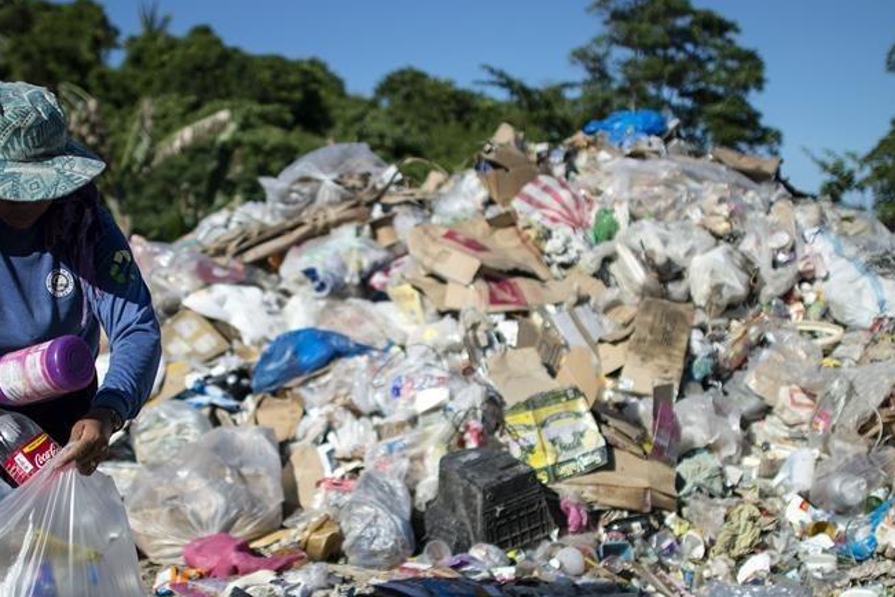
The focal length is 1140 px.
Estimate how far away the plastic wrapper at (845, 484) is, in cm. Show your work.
Endpoints: (808, 491), (893, 477)
Physical span ~ 35.8 cm
Span in the image = sqrt((893 - 808)**2 + (491 - 477)**2) = 86 px
Distance = focal length * physical span / span in the image = 1140 * 35.8 / 86 = 474.6 cm
